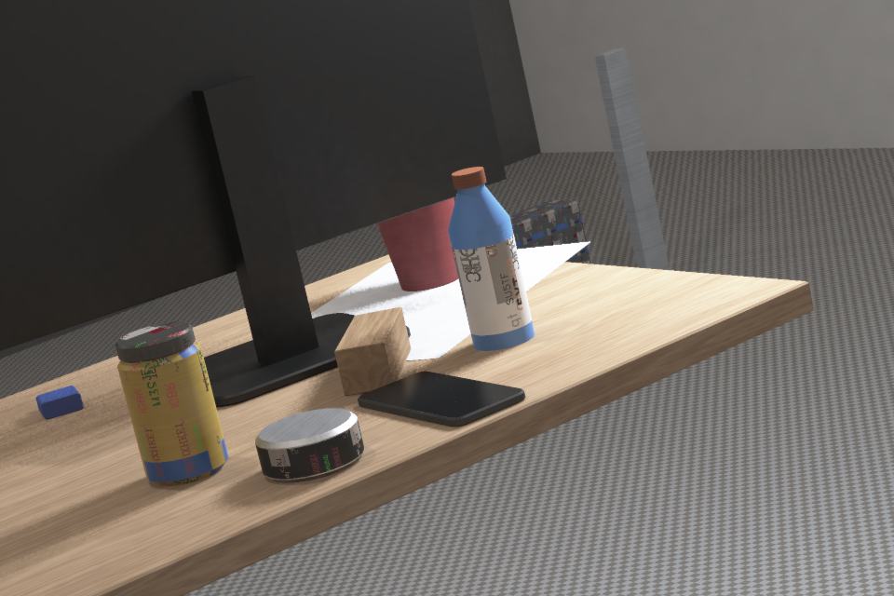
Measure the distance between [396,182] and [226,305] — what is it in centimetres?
341.4

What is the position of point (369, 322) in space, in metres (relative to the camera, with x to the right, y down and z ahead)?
(-0.072, 0.023, 1.985)

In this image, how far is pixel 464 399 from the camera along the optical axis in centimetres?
180.4

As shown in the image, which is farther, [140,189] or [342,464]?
[140,189]

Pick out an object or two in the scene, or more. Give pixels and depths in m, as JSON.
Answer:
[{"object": "phone", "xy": [441, 399], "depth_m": 1.819}, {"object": "block", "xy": [372, 351], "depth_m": 1.907}]

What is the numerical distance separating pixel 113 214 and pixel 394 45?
1.116ft

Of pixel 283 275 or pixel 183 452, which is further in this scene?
pixel 283 275

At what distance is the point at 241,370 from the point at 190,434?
300 millimetres

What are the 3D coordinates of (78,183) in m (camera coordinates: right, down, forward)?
(-0.337, -0.104, 1.957)

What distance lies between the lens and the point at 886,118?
560.5 cm

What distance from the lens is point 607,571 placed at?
10.448 feet

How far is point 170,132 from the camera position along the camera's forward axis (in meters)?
2.00

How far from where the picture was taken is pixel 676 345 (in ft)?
6.14

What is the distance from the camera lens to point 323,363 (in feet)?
6.62

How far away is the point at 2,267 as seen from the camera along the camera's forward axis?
1.93 metres

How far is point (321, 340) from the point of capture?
6.885ft

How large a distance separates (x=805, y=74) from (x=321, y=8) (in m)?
3.86

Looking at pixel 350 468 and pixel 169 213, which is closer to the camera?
pixel 350 468
